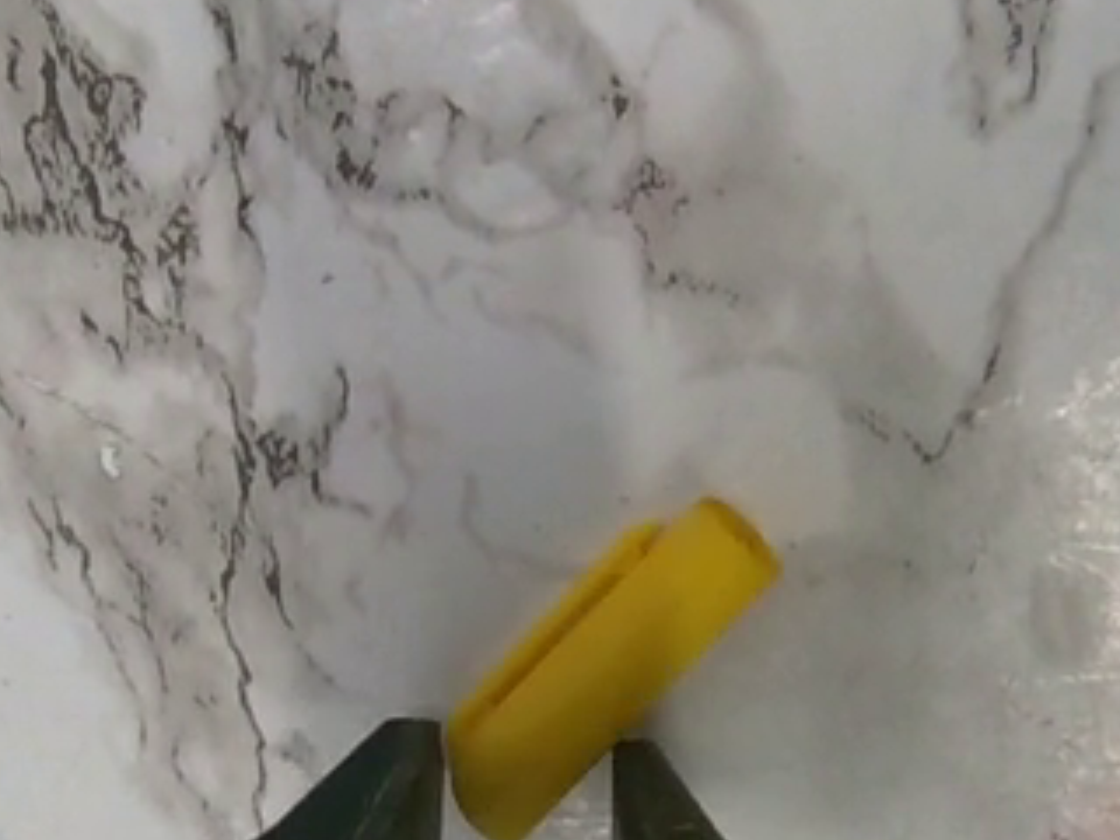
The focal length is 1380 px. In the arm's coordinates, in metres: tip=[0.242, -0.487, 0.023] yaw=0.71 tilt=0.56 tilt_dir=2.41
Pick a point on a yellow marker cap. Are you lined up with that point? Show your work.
Yellow marker cap: pixel (649, 607)
Where the gripper would land: (510, 777)
Error right in the image ~ 0.015 m
Error up in the image ~ 0.020 m
Image right, in the arm's axes = (cos(yaw), sin(yaw)) = (cos(0.71), sin(0.71)) = (0.758, 0.652)
Image up, in the arm's axes = (-sin(yaw), cos(yaw)) = (-0.652, 0.758)
Move = error right * image right + error up * image up = 0.015 * (0.758, 0.652) + 0.020 * (-0.652, 0.758) = (-0.002, 0.025) m
New position = tip + move = (0.242, -0.487) + (-0.002, 0.025) = (0.240, -0.462) m
Length of the move = sqrt((-0.002)**2 + 0.025**2) = 0.025 m
Lined up (within 0.02 m)? 0.025 >= 0.02, so no
